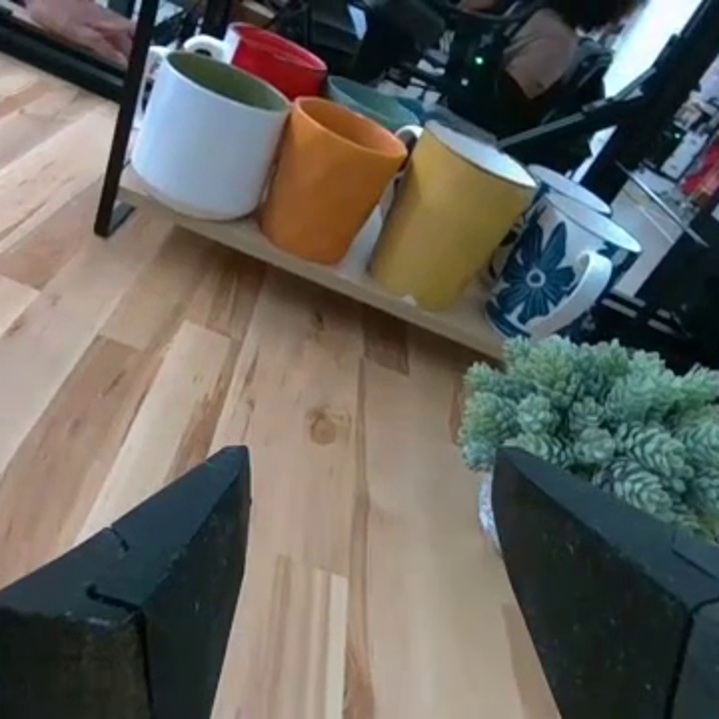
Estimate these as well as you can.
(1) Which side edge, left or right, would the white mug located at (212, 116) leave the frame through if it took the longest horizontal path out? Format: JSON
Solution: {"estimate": "right"}
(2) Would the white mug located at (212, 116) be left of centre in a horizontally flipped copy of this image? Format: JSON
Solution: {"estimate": "no"}
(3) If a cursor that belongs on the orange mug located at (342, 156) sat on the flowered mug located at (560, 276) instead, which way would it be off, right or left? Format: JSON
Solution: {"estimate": "right"}
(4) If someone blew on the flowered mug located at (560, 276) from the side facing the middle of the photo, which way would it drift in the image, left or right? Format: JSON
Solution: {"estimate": "right"}
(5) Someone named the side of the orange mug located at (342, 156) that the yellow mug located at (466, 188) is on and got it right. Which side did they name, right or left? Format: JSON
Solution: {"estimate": "right"}
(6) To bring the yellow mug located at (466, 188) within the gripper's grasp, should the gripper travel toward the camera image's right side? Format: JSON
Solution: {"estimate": "yes"}
